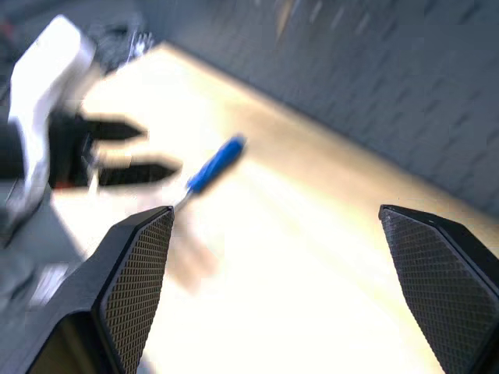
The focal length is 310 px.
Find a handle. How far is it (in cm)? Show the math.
Position in the image: (231, 149)
Endpoints: (189, 192), (243, 138)
Apparent size = sqrt((243 - 189)^2 + (192 - 138)^2) = 76 px
Physical size ≈ 9.0 cm
Depth = focal length * physical size / apparent size = 310 * 9.0 / 76 = 36.7 cm
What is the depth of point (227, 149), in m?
0.359
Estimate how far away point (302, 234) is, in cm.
30.4
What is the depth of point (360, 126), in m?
0.352
